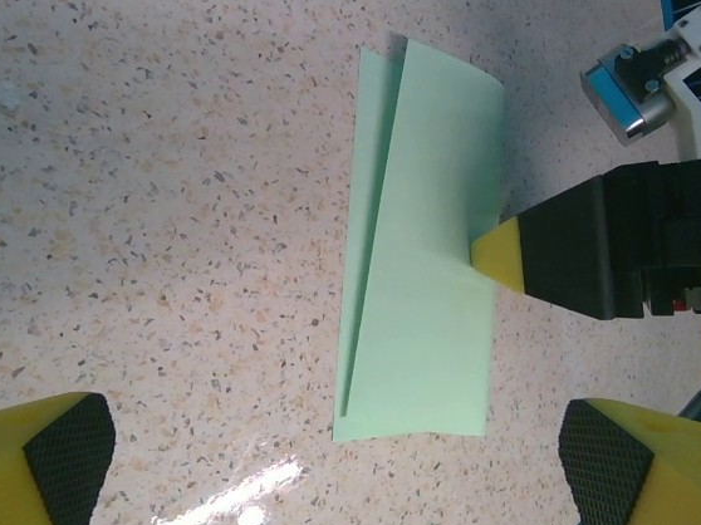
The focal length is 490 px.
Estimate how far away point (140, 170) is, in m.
0.173
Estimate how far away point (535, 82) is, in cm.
35.5
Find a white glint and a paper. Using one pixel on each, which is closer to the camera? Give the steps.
White glint: at (226, 503), depth ≈ 18.2 cm
Paper: at (413, 358), depth ≈ 25.1 cm
Depths: 18.2 < 25.1
Answer: white glint
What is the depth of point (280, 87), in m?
0.214
